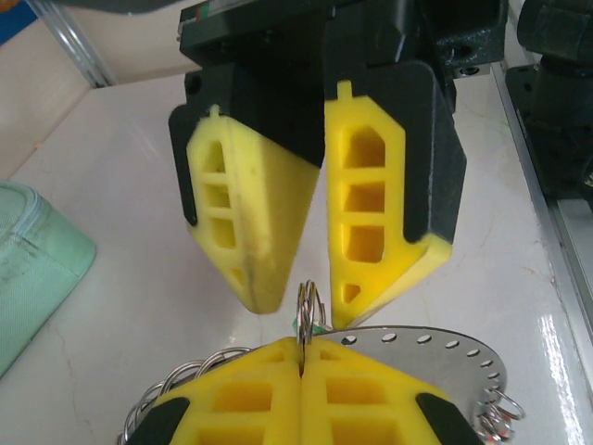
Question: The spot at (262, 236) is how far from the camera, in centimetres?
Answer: 11.3 cm.

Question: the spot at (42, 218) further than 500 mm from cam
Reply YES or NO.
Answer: NO.

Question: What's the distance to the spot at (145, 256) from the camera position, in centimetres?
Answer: 38.4 cm.

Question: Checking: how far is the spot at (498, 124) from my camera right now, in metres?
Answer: 0.378 m.

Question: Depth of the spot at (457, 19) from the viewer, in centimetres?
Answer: 9.4 cm.

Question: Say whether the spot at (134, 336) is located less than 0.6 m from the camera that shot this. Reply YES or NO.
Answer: YES.

